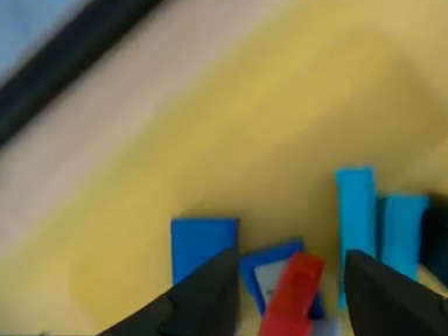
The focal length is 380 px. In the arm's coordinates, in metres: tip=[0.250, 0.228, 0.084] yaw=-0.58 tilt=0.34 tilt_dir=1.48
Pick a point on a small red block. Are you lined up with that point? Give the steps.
Small red block: pixel (284, 323)
Where the gripper would land: (304, 226)
Offset right in the picture: about -0.003 m
Offset up in the picture: about -0.023 m
Picture right, in the arm's axes = (cos(yaw), sin(yaw)) = (cos(-0.58), sin(-0.58)) = (0.836, -0.548)
Picture up, in the arm's axes = (-sin(yaw), cos(yaw)) = (0.548, 0.836)
Move = offset right * picture right + offset up * picture up = -0.003 * (0.836, -0.548) + (-0.023) * (0.548, 0.836) = (-0.015, -0.018) m
New position = tip + move = (0.250, 0.228) + (-0.015, -0.018) = (0.235, 0.210) m
Distance to move = sqrt((-0.015)^2 + (-0.018)^2) = 0.023 m
Lined up (within 0.02 m)? 0.023 >= 0.02, so no
